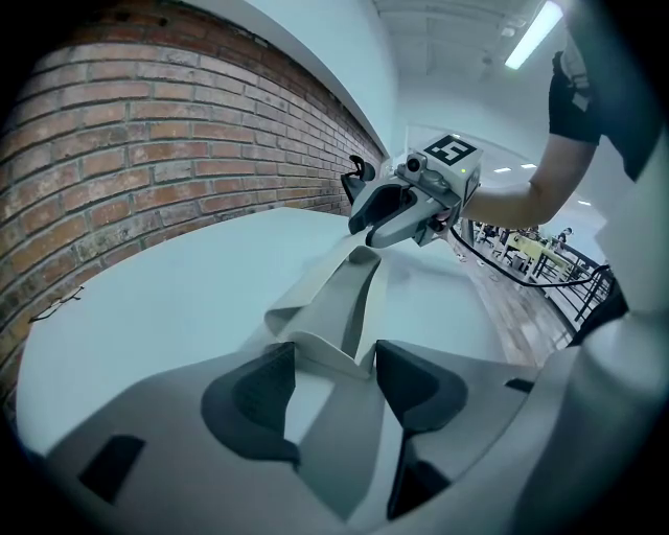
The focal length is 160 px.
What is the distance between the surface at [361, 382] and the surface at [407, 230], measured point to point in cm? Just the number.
14.4
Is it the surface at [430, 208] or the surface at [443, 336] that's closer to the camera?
surface at [443, 336]
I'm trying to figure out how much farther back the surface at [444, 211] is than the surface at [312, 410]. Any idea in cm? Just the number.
7.3
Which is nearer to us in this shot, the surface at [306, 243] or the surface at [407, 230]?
surface at [407, 230]
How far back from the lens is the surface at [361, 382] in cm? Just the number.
9.5
